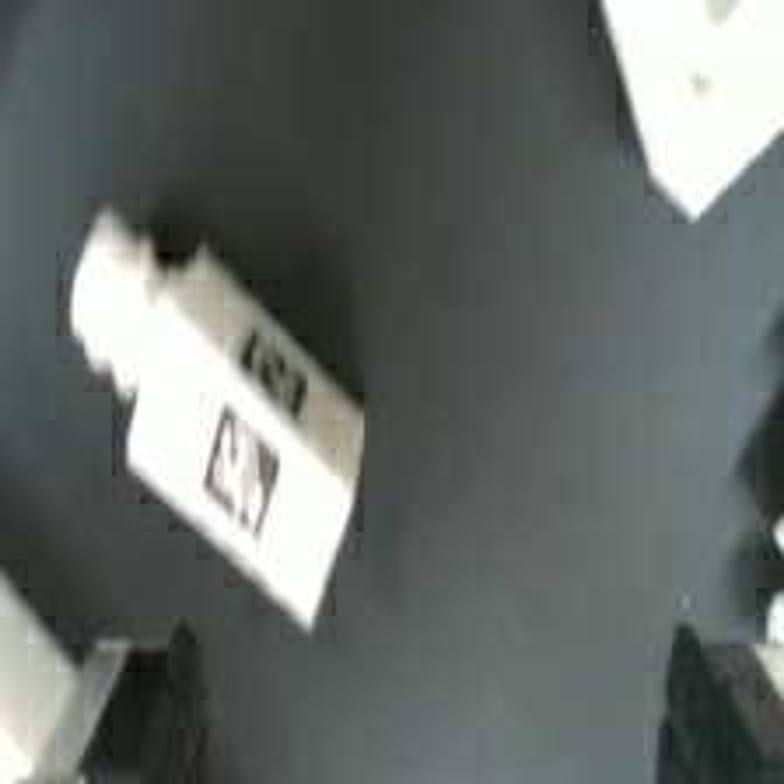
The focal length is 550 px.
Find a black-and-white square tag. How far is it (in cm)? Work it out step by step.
Location: (239, 470)
Edges: (211, 463), (275, 481)
Size in pixels = √((275 − 211)² + (481 − 463)²) = 66 px
True size ≈ 1.9 cm
Distance = focal length × true size ÷ size in pixels = 550 × 1.9 ÷ 66 = 15.8 cm
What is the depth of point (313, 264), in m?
0.182
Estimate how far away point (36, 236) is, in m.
0.185
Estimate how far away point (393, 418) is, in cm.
19.2
